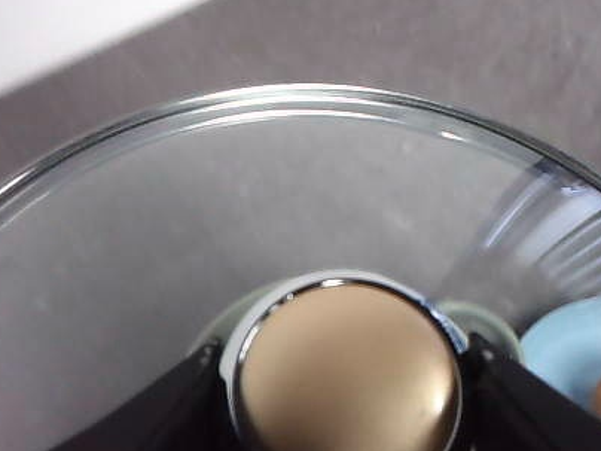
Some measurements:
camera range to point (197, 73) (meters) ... 0.677
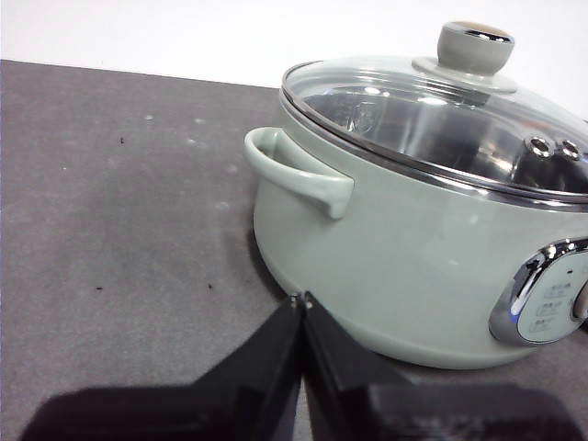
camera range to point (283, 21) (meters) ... 0.737
